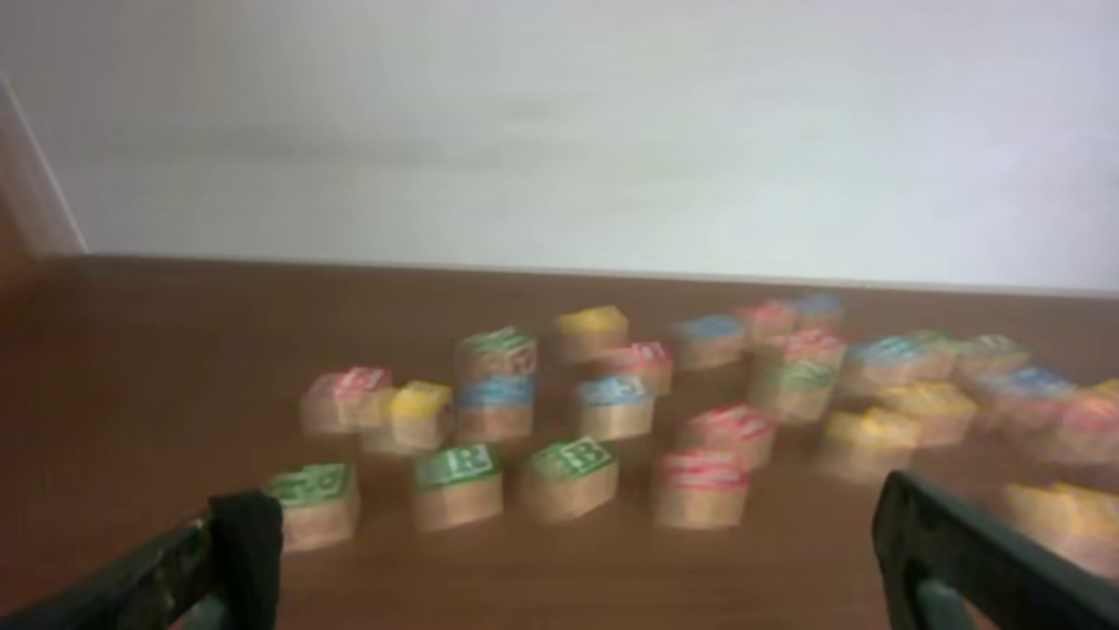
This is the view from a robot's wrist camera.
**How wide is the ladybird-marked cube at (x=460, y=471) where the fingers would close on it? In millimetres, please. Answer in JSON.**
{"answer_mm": 53}

